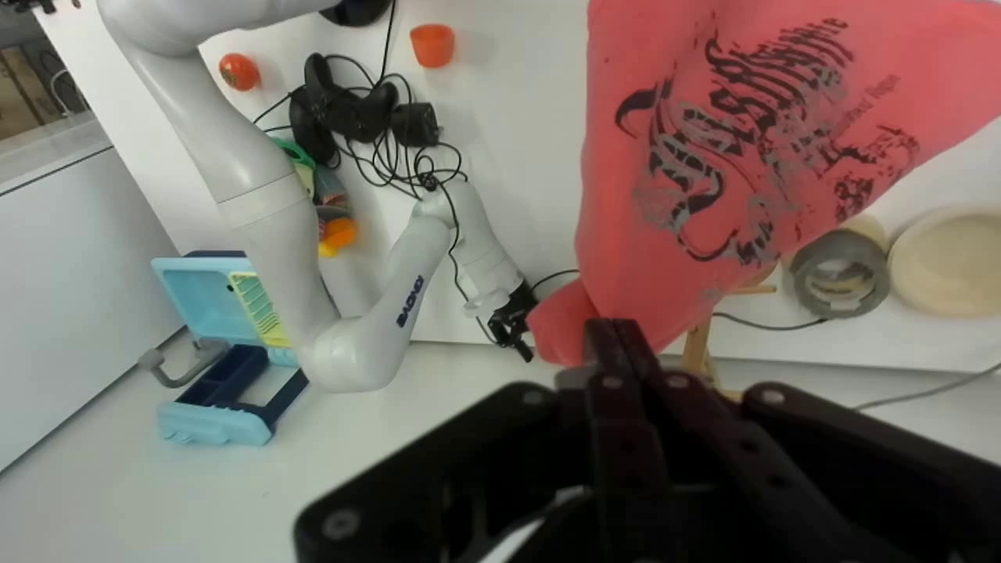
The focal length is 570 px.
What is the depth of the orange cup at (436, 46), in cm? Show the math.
True span ~ 5.5 cm
Edge pixels: (413, 46), (453, 46)
Apparent span = 453 - 413 = 40 px
Depth = focal length * true span / apparent span = 570 * 5.5 / 40 = 78.4 cm
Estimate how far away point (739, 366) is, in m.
0.923
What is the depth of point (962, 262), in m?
0.697
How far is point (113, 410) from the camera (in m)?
1.244
